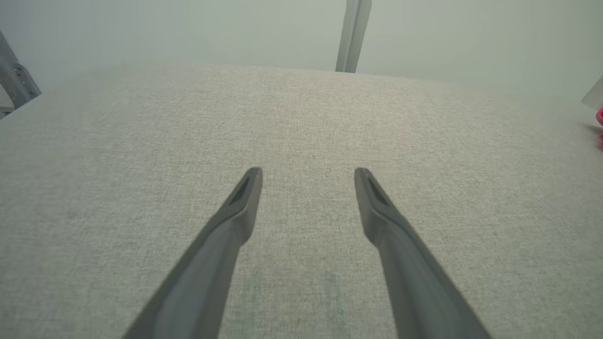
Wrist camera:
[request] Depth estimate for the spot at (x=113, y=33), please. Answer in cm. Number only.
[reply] 62.2
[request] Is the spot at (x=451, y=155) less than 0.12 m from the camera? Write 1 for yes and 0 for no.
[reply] 0
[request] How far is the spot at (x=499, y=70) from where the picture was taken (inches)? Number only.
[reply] 29.9
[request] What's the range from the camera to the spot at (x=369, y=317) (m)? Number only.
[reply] 0.135
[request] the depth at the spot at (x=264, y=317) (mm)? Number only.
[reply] 130
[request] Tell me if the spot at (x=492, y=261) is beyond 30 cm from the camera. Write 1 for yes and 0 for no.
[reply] 0
